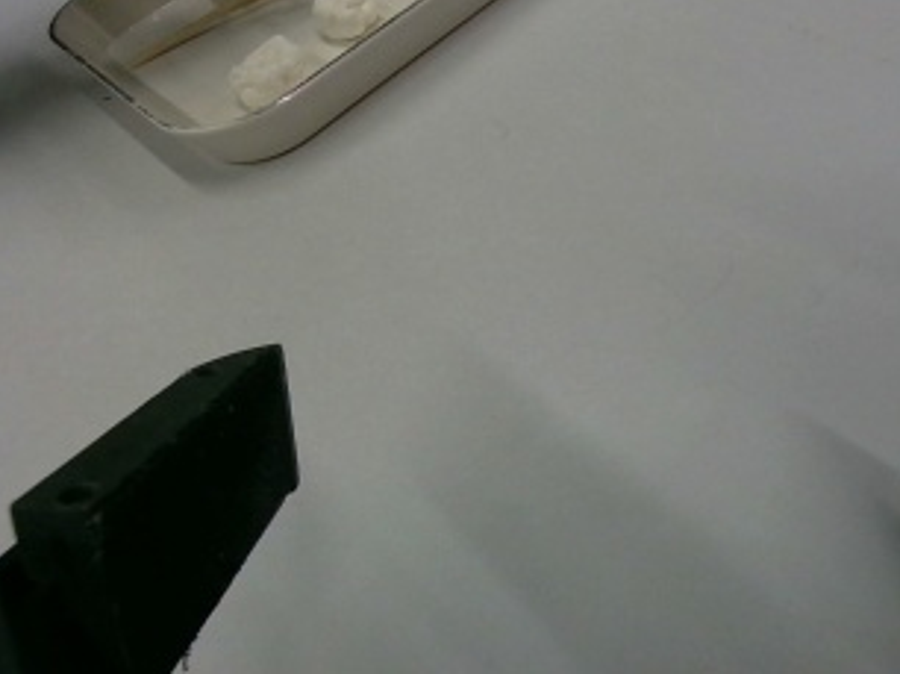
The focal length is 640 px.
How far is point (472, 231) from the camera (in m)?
0.159
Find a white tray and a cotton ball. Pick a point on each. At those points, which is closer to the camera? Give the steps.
White tray: at (175, 89), depth ≈ 22.6 cm
Cotton ball: at (277, 63), depth ≈ 19.8 cm
Depths: 19.8 < 22.6
Answer: cotton ball
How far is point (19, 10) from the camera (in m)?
0.303
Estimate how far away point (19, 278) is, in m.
0.184
